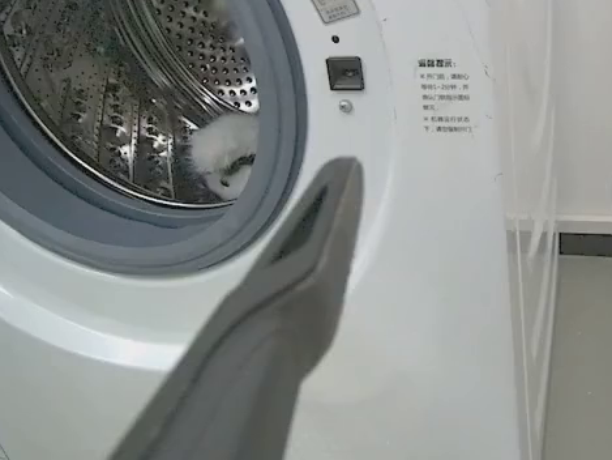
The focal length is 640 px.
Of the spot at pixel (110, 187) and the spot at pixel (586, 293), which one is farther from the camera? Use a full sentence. Of the spot at pixel (586, 293) and the spot at pixel (110, 187), the more remote from the camera is the spot at pixel (586, 293).
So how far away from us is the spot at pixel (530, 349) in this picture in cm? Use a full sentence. The spot at pixel (530, 349) has a depth from the camera of 54.1 centimetres.
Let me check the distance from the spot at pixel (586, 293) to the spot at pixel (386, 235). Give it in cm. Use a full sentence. From the spot at pixel (586, 293) to the spot at pixel (386, 235) it is 59.0 centimetres.
